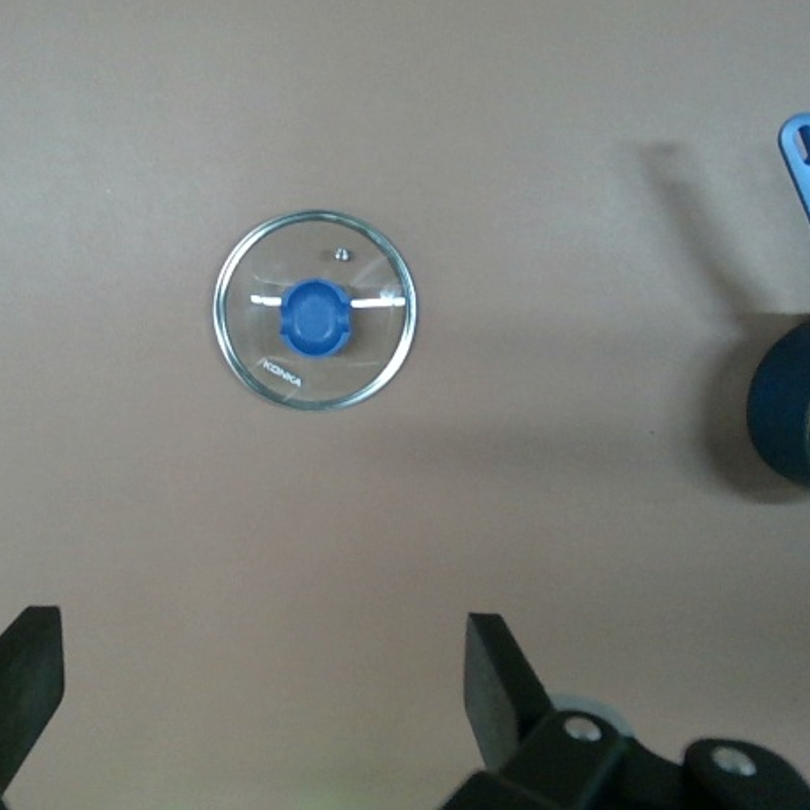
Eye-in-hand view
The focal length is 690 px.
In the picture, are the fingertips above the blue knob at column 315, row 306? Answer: No.
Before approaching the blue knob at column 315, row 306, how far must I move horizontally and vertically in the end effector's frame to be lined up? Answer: The sideways and vertical offset from the gripper's axis to the blue knob at column 315, row 306 is 0.6 in to the right and 3.8 in up.
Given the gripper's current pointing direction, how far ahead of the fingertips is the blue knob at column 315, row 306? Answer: About 15.0 in along the axis.
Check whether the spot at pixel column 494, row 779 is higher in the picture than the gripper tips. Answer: No.
